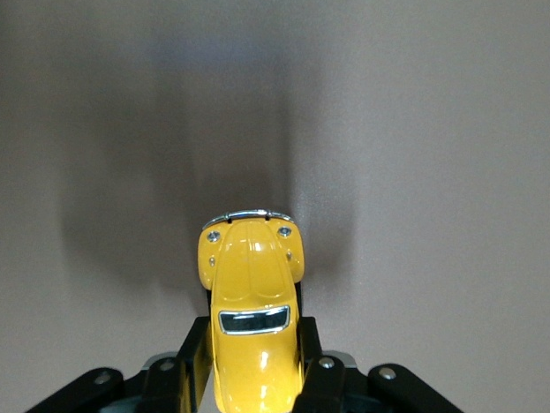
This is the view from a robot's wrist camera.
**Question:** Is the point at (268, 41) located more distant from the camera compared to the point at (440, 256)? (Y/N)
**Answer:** N

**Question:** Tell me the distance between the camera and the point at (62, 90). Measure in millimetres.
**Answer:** 142

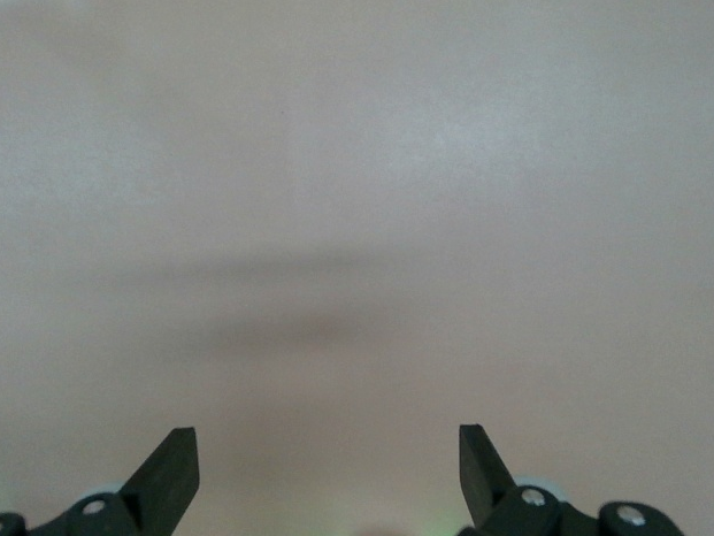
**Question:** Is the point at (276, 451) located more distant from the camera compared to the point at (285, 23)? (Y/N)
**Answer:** Y

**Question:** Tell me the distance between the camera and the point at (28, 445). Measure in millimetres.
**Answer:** 713

